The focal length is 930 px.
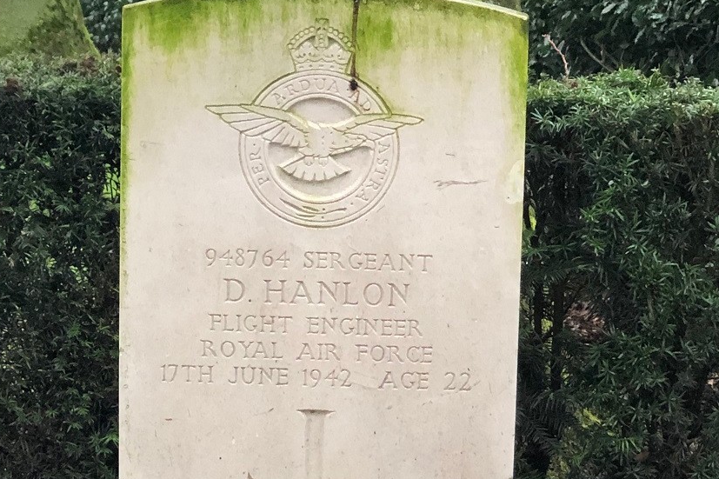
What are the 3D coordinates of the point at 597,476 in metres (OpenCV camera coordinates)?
(0.86, 0.86, 3.34)

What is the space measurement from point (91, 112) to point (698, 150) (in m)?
2.07

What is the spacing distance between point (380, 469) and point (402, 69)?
114 centimetres

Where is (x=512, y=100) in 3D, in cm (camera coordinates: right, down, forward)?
(42, -38, 254)

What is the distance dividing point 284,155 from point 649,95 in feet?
4.41

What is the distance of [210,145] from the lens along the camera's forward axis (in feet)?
8.39

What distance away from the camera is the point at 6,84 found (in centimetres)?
322

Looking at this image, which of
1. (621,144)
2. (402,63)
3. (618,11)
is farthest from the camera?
(618,11)

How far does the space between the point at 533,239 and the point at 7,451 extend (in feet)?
6.93

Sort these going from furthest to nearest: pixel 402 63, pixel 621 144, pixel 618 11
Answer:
pixel 618 11
pixel 621 144
pixel 402 63

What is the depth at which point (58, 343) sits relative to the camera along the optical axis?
3387mm

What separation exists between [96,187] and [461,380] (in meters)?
1.51

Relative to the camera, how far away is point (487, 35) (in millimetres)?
2514

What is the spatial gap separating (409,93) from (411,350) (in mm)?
721

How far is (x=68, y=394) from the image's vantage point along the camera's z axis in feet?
11.1

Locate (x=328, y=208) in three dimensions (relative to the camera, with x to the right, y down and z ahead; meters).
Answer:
(-0.09, -0.09, 2.58)

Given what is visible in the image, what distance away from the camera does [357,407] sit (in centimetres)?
267

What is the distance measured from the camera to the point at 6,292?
336 cm

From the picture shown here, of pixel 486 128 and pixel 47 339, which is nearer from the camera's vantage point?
pixel 486 128

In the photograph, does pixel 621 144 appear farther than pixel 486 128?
Yes

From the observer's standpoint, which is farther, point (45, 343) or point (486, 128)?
point (45, 343)

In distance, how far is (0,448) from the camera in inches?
137

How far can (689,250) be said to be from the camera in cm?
314
